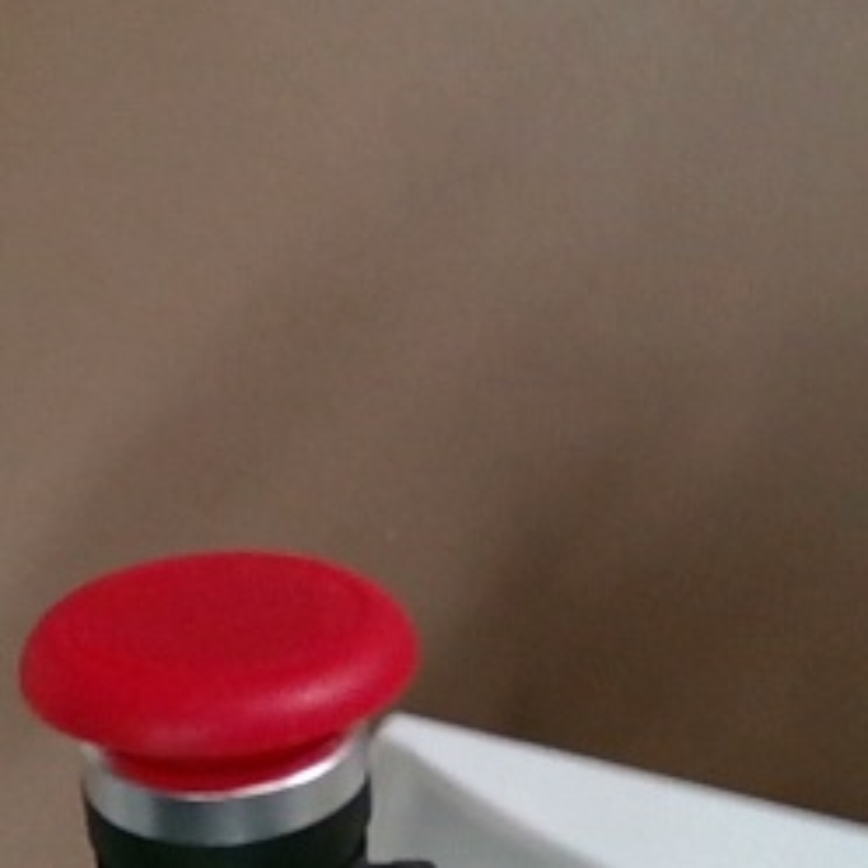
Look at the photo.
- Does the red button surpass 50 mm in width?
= No.
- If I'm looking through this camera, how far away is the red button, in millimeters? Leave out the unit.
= 130
